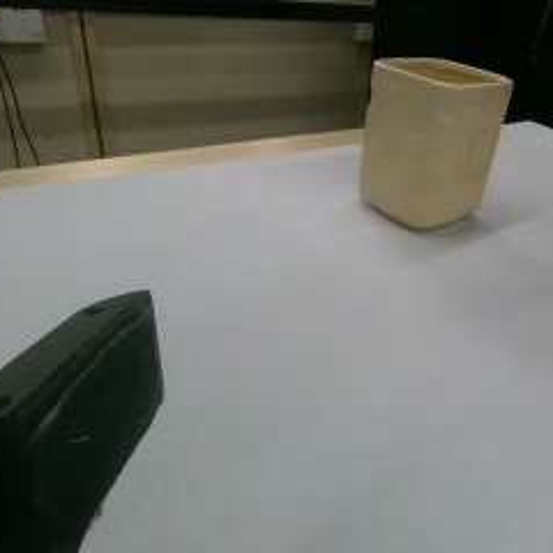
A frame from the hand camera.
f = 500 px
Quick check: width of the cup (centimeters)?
9.6
